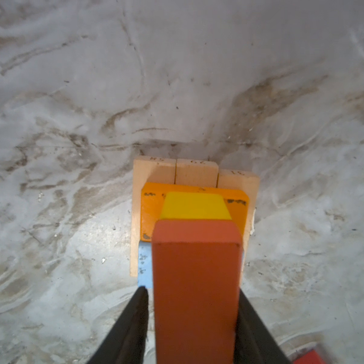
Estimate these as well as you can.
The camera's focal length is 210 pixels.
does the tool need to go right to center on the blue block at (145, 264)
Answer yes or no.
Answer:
no
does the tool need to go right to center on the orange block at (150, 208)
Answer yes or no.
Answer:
no
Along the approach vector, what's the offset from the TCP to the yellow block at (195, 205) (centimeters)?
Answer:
1.4 centimeters
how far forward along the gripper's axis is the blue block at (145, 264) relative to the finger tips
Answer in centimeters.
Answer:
2.3 centimeters
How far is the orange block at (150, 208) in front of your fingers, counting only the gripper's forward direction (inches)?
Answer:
1.1 inches
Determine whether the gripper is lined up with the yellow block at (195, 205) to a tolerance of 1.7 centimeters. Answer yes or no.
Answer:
no
